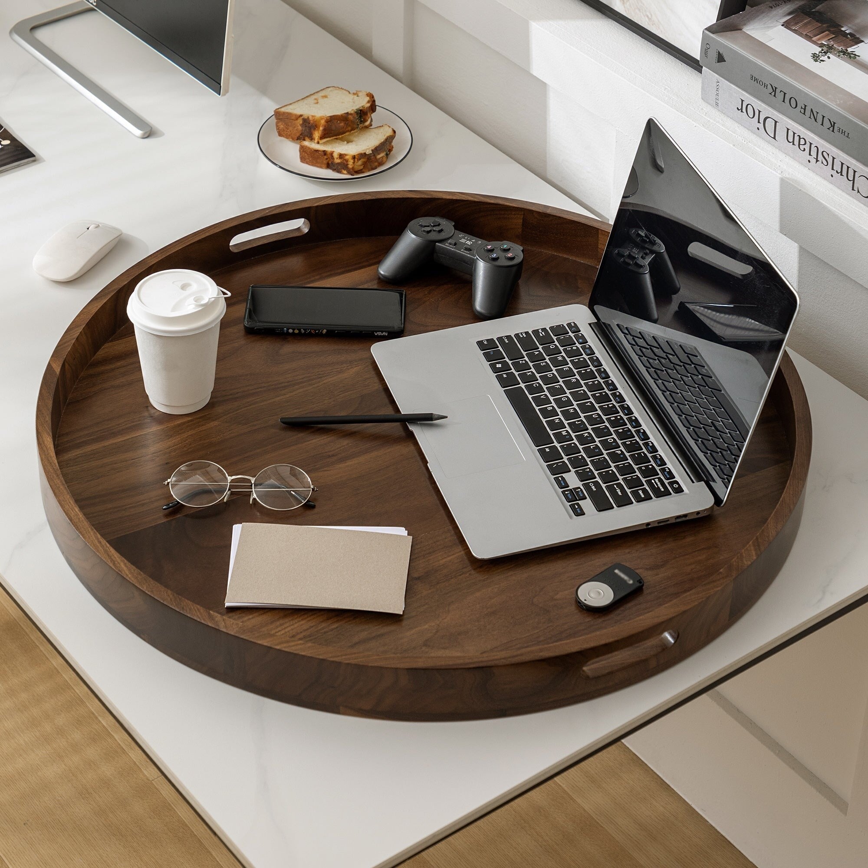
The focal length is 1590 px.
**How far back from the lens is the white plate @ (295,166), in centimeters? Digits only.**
181.3

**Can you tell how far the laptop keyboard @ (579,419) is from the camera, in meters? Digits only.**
1.444

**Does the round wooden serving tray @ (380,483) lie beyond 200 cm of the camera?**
no

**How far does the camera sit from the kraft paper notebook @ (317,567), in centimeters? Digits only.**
131.4

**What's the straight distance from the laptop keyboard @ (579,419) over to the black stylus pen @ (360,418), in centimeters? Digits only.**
19.9

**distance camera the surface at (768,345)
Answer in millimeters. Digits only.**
1305

